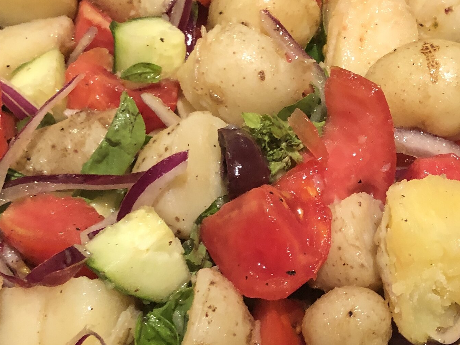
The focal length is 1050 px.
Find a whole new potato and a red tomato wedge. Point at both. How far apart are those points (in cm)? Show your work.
Whole new potato: pixel (433, 85), depth ≈ 39.7 cm
Red tomato wedge: pixel (357, 138), depth ≈ 39.3 cm
Offset across the image ≈ 3.5 cm
Depth offset = 39.7 - 39.3 = 0.4 cm
Distance = √(offset across the image² + depth offset²) = √(3.5² + 0.4²) = 3.5 cm
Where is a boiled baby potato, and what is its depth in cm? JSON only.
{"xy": [48, 341], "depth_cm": 36.5}
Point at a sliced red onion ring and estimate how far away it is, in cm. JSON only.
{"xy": [13, 156], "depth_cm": 39.8}
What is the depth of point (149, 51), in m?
0.429
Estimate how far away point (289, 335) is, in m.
0.380
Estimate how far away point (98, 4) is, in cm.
46.1
